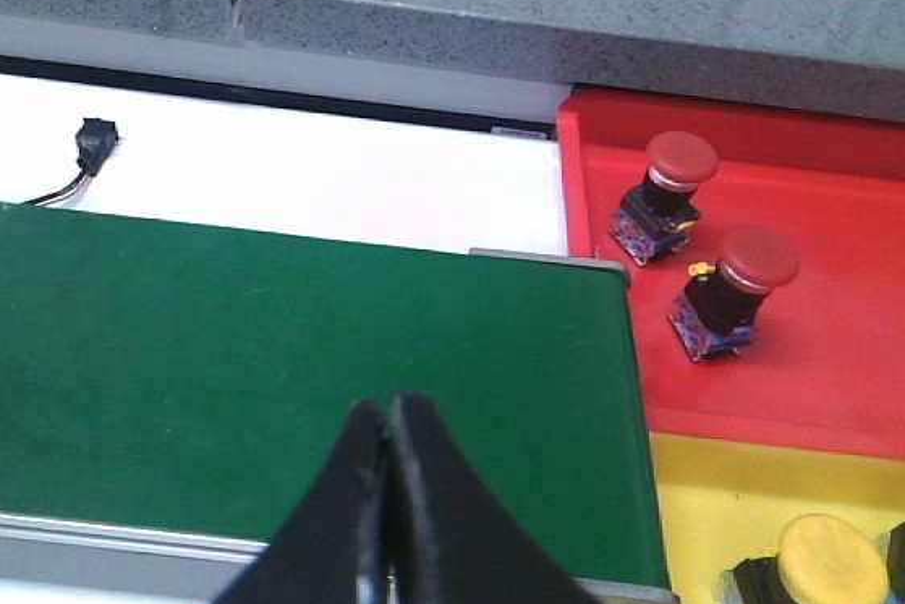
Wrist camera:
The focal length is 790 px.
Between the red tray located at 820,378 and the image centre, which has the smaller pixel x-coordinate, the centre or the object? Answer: The centre
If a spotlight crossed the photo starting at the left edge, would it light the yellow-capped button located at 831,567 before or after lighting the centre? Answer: After
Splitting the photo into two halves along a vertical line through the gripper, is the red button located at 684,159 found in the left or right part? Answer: Right
